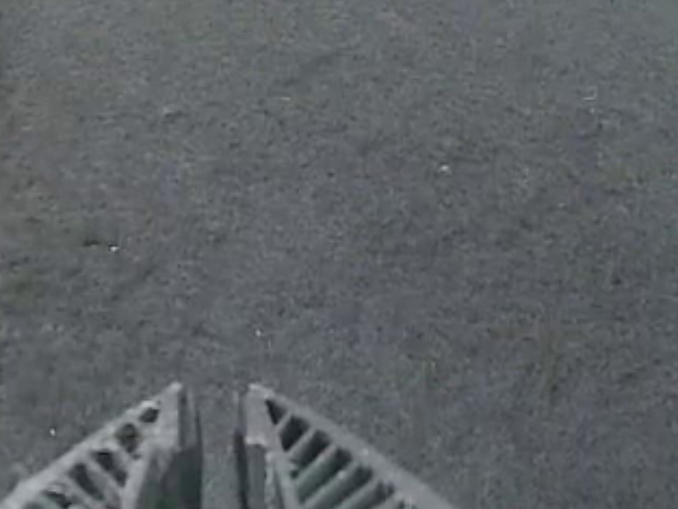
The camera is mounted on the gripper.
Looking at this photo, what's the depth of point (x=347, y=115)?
27.8 cm
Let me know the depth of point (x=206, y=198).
26.1 cm
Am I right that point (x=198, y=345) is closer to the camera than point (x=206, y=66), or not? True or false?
True
